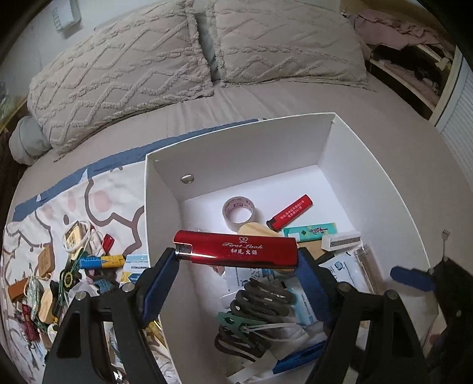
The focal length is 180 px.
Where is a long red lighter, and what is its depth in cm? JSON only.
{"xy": [236, 250], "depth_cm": 10.7}
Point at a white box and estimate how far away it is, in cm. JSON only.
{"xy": [160, 189], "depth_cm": 21.0}
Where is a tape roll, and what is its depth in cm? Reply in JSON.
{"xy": [239, 209], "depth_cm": 25.8}
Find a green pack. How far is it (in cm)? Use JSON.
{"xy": [310, 232], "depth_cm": 23.0}
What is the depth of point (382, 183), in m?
0.161
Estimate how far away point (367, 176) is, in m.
0.186
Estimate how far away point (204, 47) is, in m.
0.420
